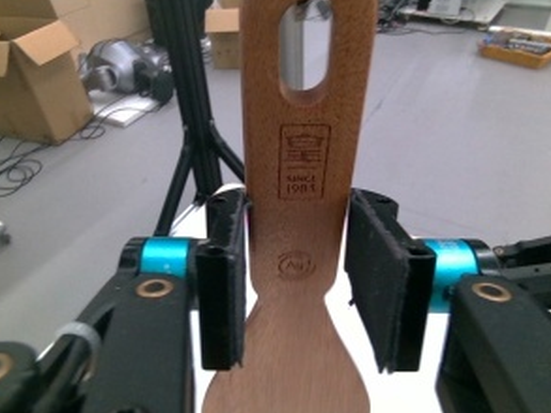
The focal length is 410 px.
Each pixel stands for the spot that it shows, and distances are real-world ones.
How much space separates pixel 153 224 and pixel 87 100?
3.288 feet

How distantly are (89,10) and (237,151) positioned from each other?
1611 millimetres

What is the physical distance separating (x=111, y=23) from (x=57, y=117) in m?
1.170

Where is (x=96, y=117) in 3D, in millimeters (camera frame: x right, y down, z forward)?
(-962, -480, 2147)

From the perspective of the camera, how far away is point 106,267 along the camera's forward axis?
1.364m

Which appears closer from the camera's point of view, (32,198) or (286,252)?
(286,252)

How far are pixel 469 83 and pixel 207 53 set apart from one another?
63.25 inches

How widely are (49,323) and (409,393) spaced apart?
1158 millimetres

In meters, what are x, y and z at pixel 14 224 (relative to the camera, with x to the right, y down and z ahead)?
(-1.034, 0.071, 1.560)

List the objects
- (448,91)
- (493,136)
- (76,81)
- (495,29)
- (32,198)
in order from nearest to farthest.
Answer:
1. (32,198)
2. (493,136)
3. (76,81)
4. (448,91)
5. (495,29)

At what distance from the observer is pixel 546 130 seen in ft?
6.171

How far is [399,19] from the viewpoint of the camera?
3123mm

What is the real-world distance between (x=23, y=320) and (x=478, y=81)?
2.406 m

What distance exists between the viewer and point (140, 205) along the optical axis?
1.613 metres

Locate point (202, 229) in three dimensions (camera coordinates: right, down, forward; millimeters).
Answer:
(-109, 35, 600)

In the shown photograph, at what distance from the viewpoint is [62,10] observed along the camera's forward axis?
7.948 feet

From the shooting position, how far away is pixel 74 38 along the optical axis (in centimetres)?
185.1

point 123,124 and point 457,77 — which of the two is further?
point 457,77

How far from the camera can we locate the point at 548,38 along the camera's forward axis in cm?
258.2

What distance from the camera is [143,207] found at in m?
1.605

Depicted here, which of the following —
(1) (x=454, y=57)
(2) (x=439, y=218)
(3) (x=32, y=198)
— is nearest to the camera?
(2) (x=439, y=218)

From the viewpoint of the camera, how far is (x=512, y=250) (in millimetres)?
304
